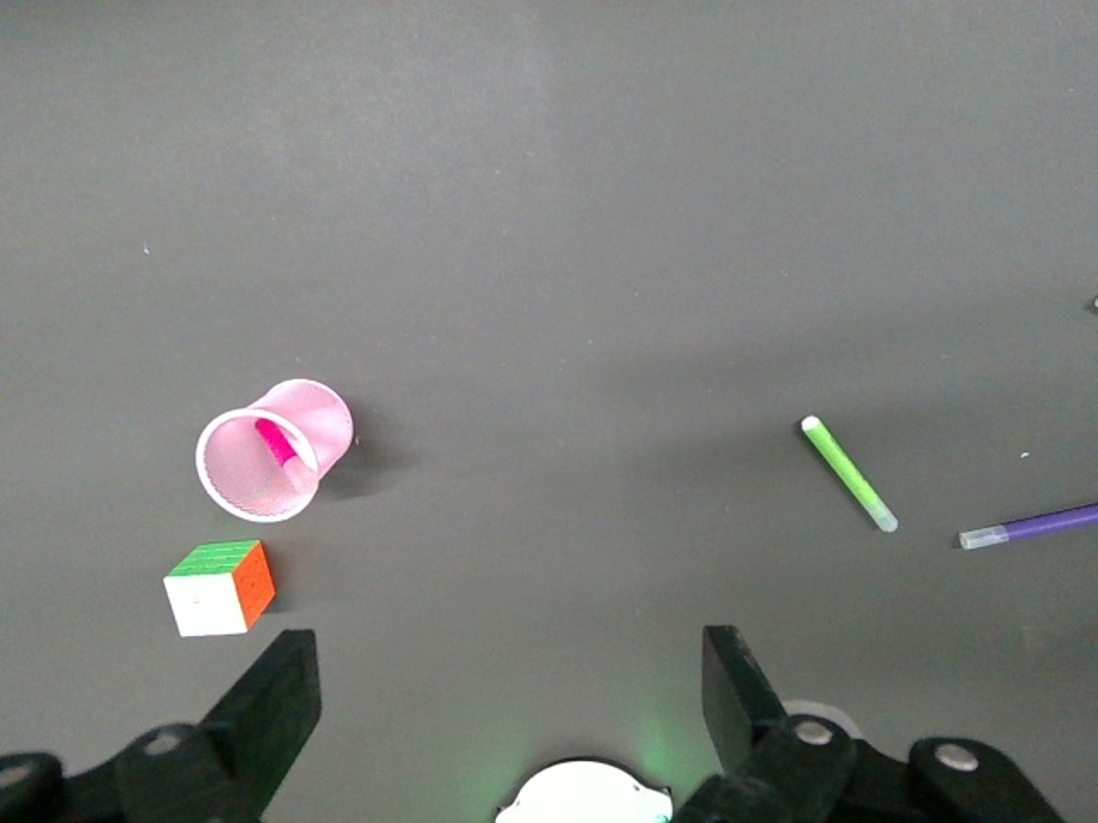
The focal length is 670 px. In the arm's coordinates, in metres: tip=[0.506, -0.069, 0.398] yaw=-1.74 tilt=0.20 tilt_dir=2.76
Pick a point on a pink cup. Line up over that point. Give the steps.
Pink cup: at (246, 475)
Where the gripper would land: (561, 356)
Error right in the picture ≈ -0.253 m
Error up in the picture ≈ -0.082 m
Picture right, in the arm's axes = (cos(yaw), sin(yaw)) = (cos(-1.74), sin(-1.74)) = (-0.168, -0.986)
Picture up, in the arm's axes = (-sin(yaw), cos(yaw)) = (0.986, -0.168)
Move = error right * picture right + error up * picture up = -0.253 * (-0.168, -0.986) + (-0.082) * (0.986, -0.168) = (-0.038, 0.263) m
New position = tip + move = (0.506, -0.069) + (-0.038, 0.263) = (0.468, 0.194) m
Distance to move = sqrt((-0.038)^2 + 0.263^2) = 0.266 m
Lined up to begin with (within 0.02 m)? 0.266 >= 0.02, so no
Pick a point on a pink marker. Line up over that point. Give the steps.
Pink marker: at (302, 479)
Where the gripper would land: (561, 356)
Error right in the picture ≈ -0.189 m
Error up in the picture ≈ -0.070 m
Picture right, in the arm's axes = (cos(yaw), sin(yaw)) = (cos(-1.74), sin(-1.74)) = (-0.168, -0.986)
Picture up, in the arm's axes = (-sin(yaw), cos(yaw)) = (0.986, -0.168)
Move = error right * picture right + error up * picture up = -0.189 * (-0.168, -0.986) + (-0.070) * (0.986, -0.168) = (-0.037, 0.198) m
New position = tip + move = (0.506, -0.069) + (-0.037, 0.198) = (0.469, 0.129) m
Distance to move = sqrt((-0.037)^2 + 0.198^2) = 0.201 m
Lined up to begin with (within 0.02 m)? 0.201 >= 0.02, so no
